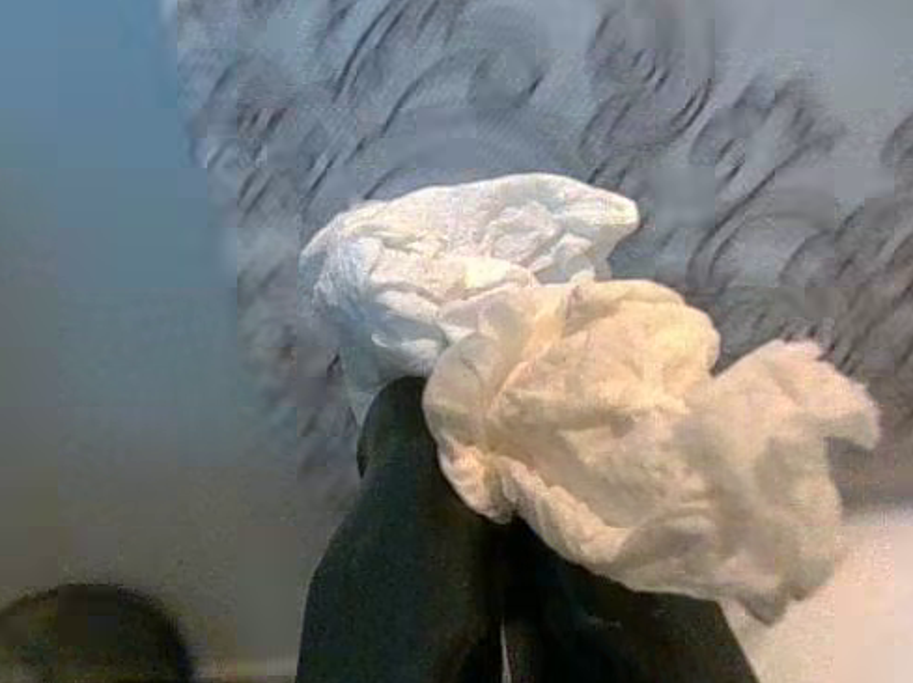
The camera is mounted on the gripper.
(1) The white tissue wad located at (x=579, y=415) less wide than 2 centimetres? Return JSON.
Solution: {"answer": false}
